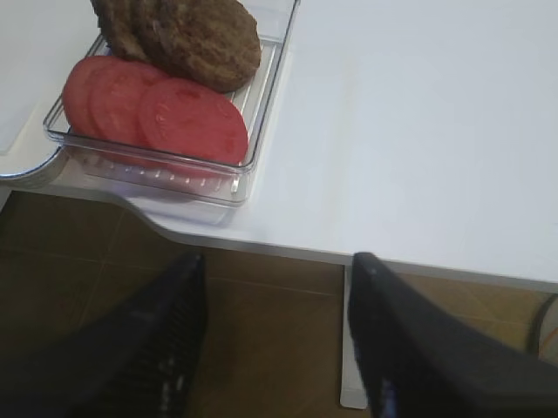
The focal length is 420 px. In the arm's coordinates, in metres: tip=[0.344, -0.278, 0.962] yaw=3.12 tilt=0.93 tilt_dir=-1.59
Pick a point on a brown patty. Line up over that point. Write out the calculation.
Brown patty: at (207, 37)
Where the gripper would land: (278, 371)
Gap right in the image ≈ -0.056 m
Gap up in the image ≈ 0.234 m
Image right, in the arm's axes = (cos(yaw), sin(yaw)) = (cos(3.12), sin(3.12)) = (-1.000, 0.022)
Image up, in the arm's axes = (-sin(yaw), cos(yaw)) = (-0.022, -1.000)
Move = gap right · image right + gap up · image up = -0.056 · (-1.000, 0.022) + 0.234 · (-0.022, -1.000) = (0.051, -0.235) m
Goal = tip + move = (0.344, -0.278) + (0.051, -0.235) = (0.395, -0.513) m
Distance to move = √(0.051² + (-0.235)²) = 0.240 m
Lined up already (within 0.02 m)? 0.240 ≥ 0.02, so no
